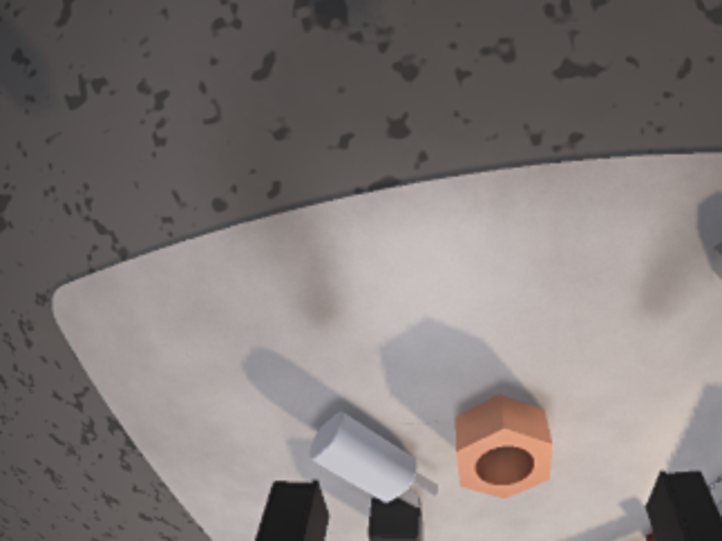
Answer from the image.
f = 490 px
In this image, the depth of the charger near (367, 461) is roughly 18.7 cm.
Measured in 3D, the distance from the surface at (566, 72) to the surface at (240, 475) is 22.9 cm.
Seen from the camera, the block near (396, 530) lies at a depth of 20.3 cm.
